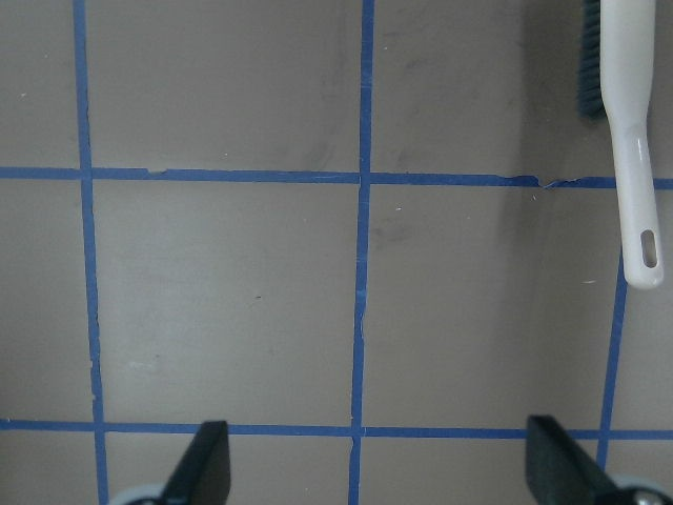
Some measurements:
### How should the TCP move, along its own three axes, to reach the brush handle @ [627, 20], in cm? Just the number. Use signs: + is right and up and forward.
(20.1, 21.1, 21.6)

